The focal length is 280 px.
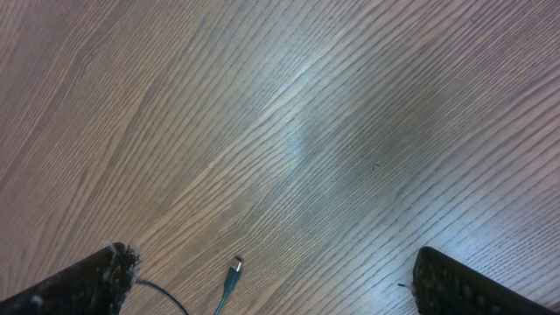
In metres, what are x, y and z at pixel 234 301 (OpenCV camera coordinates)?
(-0.057, 0.192, 0.374)

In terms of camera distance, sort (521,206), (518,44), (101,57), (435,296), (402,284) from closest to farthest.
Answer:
(435,296)
(518,44)
(521,206)
(402,284)
(101,57)

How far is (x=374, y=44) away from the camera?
0.284 meters

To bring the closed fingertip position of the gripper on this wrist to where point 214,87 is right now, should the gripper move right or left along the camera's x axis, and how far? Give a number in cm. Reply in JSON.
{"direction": "left", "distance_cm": 7.2}

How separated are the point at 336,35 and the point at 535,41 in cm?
17.8

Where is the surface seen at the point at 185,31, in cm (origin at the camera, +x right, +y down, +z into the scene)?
(-10.6, -14.3, 32.5)

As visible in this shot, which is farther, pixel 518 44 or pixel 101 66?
pixel 101 66

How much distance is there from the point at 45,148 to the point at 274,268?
1.185 ft

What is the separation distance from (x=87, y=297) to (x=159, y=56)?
0.319m

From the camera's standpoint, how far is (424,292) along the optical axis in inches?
3.51

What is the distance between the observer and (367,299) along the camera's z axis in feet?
1.096

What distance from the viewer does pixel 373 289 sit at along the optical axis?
33.0cm

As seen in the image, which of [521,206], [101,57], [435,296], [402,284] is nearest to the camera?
[435,296]

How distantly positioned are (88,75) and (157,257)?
0.257 meters

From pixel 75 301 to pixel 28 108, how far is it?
17.77 inches

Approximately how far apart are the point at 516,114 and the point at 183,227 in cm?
39.0

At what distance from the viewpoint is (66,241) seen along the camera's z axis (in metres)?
0.419

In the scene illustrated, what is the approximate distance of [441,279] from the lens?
0.081 meters

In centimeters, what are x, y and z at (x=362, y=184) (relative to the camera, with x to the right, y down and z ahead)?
(9.4, 3.1, 31.1)

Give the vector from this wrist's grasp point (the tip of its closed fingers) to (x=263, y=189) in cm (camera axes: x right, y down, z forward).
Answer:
(-1.6, 0.5, 24.2)

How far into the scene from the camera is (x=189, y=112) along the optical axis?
34.0cm

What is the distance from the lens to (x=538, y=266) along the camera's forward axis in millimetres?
288

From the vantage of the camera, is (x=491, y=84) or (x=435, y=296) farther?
(x=491, y=84)

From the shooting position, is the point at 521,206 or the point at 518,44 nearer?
the point at 518,44

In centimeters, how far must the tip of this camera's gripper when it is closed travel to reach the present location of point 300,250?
26.0

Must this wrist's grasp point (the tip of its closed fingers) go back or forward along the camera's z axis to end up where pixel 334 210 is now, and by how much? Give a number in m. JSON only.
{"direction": "forward", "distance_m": 0.229}

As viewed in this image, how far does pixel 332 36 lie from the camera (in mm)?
292
